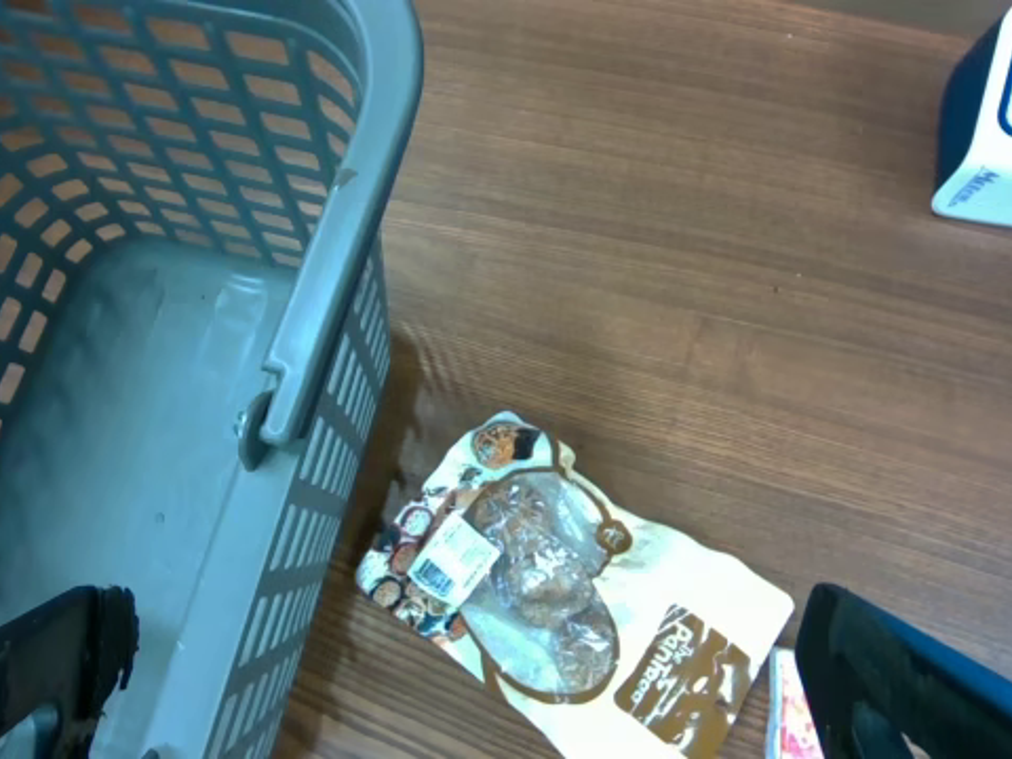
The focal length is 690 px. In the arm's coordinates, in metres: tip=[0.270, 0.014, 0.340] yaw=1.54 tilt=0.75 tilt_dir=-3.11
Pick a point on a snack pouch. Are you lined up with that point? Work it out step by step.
Snack pouch: pixel (610, 623)
Spot straight below the gripper: (487, 595)
Gap right in the image ≈ 0.072 m
Gap up in the image ≈ -0.015 m
Image right, in the arm's axes = (cos(yaw), sin(yaw)) = (cos(1.54), sin(1.54)) = (0.031, 1.000)
Image up, in the arm's axes = (-sin(yaw), cos(yaw)) = (-1.000, 0.031)
Move = gap right · image right + gap up · image up = 0.072 · (0.031, 1.000) + (-0.015) · (-1.000, 0.031) = (0.017, 0.072) m
New position = tip + move = (0.270, 0.014) + (0.017, 0.072) = (0.287, 0.086) m
Length of the move = √(0.017² + 0.072²) = 0.074 m
Lined up (within 0.02 m)? 0.074 ≥ 0.02, so no
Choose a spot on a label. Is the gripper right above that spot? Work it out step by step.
Label: pixel (454, 561)
Spot straight below the gripper: (487, 595)
Gap right in the image ≈ -0.020 m
Gap up in the image ≈ 0.019 m
Image right, in the arm's axes = (cos(yaw), sin(yaw)) = (cos(1.54), sin(1.54)) = (0.031, 1.000)
Image up, in the arm's axes = (-sin(yaw), cos(yaw)) = (-1.000, 0.031)
Move = gap right · image right + gap up · image up = -0.020 · (0.031, 1.000) + 0.019 · (-1.000, 0.031) = (-0.020, -0.019) m
New position = tip + move = (0.270, 0.014) + (-0.020, -0.019) = (0.250, -0.005) m
Length of the move = √((-0.020)² + (-0.019)²) = 0.028 m
Lined up (within 0.02 m)? 0.028 ≥ 0.02, so no
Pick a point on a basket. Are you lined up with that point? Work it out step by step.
Basket: pixel (89, 171)
Spot straight below the gripper: (487, 595)
Gap right in the image ≈ -0.238 m
Gap up in the image ≈ 0.241 m
Image right, in the arm's axes = (cos(yaw), sin(yaw)) = (cos(1.54), sin(1.54)) = (0.031, 1.000)
Image up, in the arm's axes = (-sin(yaw), cos(yaw)) = (-1.000, 0.031)
Move = gap right · image right + gap up · image up = -0.238 · (0.031, 1.000) + 0.241 · (-1.000, 0.031) = (-0.248, -0.231) m
New position = tip + move = (0.270, 0.014) + (-0.248, -0.231) = (0.022, -0.217) m
Length of the move = √((-0.248)² + (-0.231)²) = 0.339 m
Lined up (within 0.02 m)? 0.339 ≥ 0.02, so no
